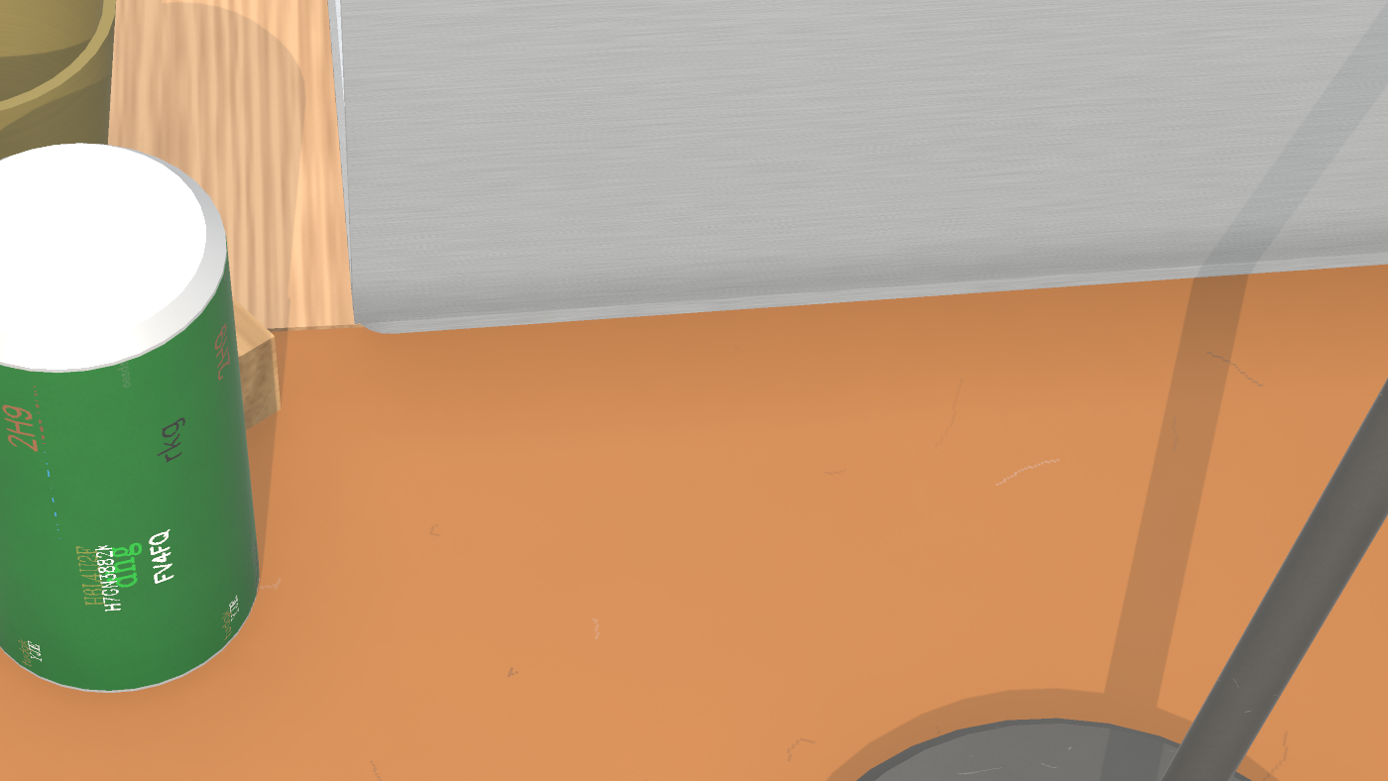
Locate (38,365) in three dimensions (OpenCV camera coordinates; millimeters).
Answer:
(-135, -5, 695)

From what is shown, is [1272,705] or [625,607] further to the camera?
[625,607]

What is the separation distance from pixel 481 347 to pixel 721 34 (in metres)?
0.182

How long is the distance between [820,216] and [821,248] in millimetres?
23

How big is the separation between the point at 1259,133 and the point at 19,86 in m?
0.318

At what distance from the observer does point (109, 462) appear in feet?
2.362

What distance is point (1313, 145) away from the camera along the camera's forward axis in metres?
0.800

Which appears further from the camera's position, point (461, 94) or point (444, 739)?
point (444, 739)

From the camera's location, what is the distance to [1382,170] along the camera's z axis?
823 millimetres

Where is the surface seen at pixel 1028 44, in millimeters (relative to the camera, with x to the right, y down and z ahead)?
(72, -74, 723)

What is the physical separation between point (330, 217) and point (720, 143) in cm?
16.3

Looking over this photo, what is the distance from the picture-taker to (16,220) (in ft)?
2.352

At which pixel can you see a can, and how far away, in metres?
[118, 422], 0.711 metres

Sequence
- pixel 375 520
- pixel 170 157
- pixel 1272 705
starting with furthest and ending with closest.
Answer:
pixel 170 157, pixel 375 520, pixel 1272 705

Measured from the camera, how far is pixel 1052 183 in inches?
31.79

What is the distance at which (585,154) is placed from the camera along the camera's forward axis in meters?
0.758

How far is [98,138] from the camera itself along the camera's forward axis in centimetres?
83.1

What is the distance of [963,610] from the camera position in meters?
0.811
